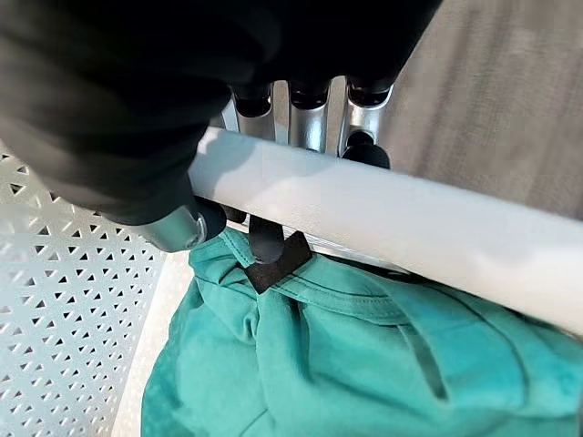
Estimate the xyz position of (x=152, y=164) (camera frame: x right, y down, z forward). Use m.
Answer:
(-0.027, -0.015, 0.064)

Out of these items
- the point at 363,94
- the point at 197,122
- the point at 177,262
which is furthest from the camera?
the point at 177,262

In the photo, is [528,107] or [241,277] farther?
[528,107]

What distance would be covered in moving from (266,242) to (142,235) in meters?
0.061

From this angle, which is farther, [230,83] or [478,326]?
[478,326]

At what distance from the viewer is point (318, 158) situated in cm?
9.6

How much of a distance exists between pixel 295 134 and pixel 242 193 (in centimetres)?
5.5

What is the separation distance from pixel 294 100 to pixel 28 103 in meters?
0.094

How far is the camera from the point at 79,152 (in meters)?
0.061

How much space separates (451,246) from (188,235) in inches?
3.49

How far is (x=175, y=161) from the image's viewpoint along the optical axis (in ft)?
0.223

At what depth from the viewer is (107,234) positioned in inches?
11.23

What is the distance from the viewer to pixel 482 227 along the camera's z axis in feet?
0.281

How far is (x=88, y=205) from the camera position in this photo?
7.6cm

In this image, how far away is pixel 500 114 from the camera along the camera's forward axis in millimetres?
607

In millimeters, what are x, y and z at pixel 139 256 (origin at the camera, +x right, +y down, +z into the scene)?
(-156, 27, 328)

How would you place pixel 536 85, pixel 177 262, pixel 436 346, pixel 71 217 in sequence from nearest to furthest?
pixel 436 346 < pixel 71 217 < pixel 177 262 < pixel 536 85

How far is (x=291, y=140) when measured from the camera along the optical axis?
149 millimetres

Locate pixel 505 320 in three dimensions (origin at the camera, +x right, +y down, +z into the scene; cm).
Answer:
(13.3, 5.1, 16.7)

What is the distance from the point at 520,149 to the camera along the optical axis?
0.590m

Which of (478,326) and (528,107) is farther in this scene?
(528,107)

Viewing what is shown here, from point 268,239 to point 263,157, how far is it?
0.052 m

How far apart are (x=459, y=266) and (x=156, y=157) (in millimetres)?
90
